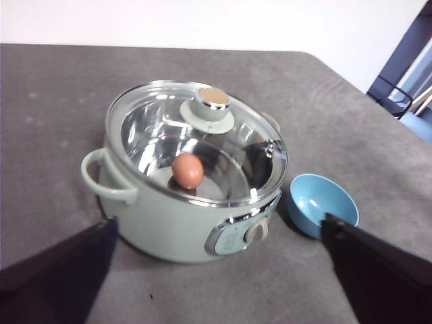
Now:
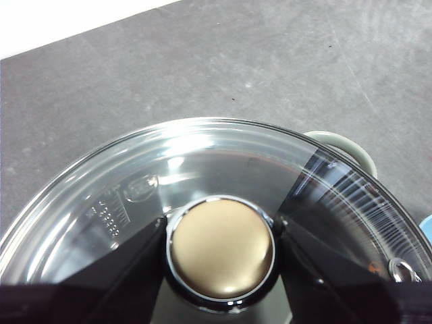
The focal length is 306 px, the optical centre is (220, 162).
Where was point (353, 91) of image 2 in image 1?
[292, 126]
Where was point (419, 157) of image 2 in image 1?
[318, 165]
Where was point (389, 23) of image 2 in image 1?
[327, 101]
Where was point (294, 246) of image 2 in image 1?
on the gripper
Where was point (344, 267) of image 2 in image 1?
on the gripper
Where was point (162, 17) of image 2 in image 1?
[188, 54]
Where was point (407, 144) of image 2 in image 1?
[313, 158]
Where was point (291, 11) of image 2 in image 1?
[269, 76]
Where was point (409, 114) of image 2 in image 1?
[320, 145]
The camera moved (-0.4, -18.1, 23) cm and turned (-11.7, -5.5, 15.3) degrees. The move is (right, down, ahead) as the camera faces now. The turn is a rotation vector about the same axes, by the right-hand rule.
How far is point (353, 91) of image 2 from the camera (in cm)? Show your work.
Match in image 1: (292, 126)
Lens distortion: small
Corrected for the turn = (292, 126) rotated by (11.7, 5.5, -15.3) degrees = (306, 35)
Disparity in y = 35 - 91 = -56 px
Pixels from centre = 35 - 162 = -127 px
Depth = (focal length × move down - pixels from centre × move ahead) / disparity = (306 × (-18.1) - (-127) × 23) / (-56) = (-5538.6 - (-2921)) / (-56) = -2617.6 / (-56) = 46.7 cm
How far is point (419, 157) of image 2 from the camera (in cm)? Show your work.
Match in image 1: (318, 165)
Lens distortion: small
Corrected for the turn = (318, 165) rotated by (11.7, 5.5, -15.3) degrees = (343, 69)
Disparity in y = 69 - 157 = -88 px
Pixels from centre = 69 - 162 = -93 px
Depth = (focal length × move down - pixels from centre × move ahead) / disparity = (306 × (-18.1) - (-93) × 23) / (-88) = (-5538.6 - (-2139)) / (-88) = -3399.6 / (-88) = 38.6 cm
